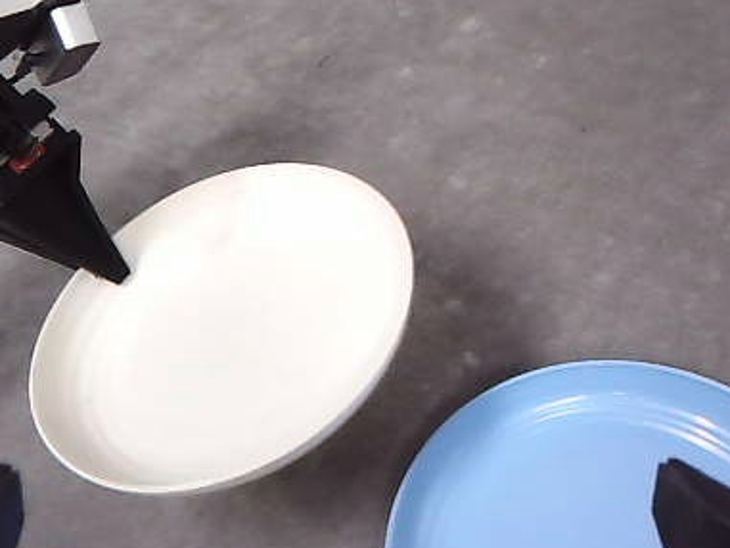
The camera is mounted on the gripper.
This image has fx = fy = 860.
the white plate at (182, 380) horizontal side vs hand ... left
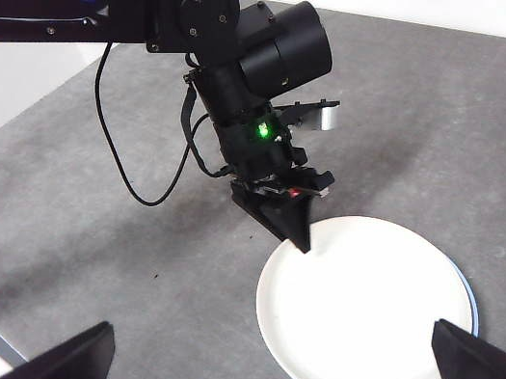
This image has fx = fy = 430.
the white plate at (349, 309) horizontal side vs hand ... right
